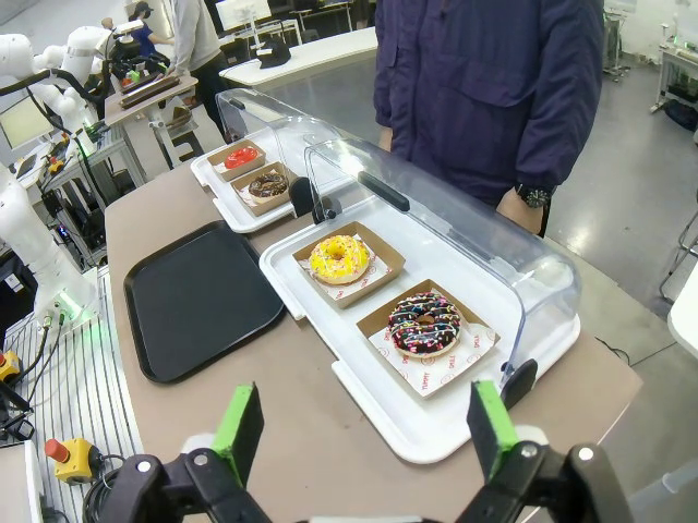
The spot at 371,430 has a depth from the camera of 42.6 cm.
In camera coordinates, the spot at 532,371 has a depth of 35.7 cm.
The actual distance between the spot at 293,502 and the spot at 609,178 is close to 216.5 cm.
The segment joining the spot at 532,371 and the spot at 676,386 has a length of 108.3 cm.
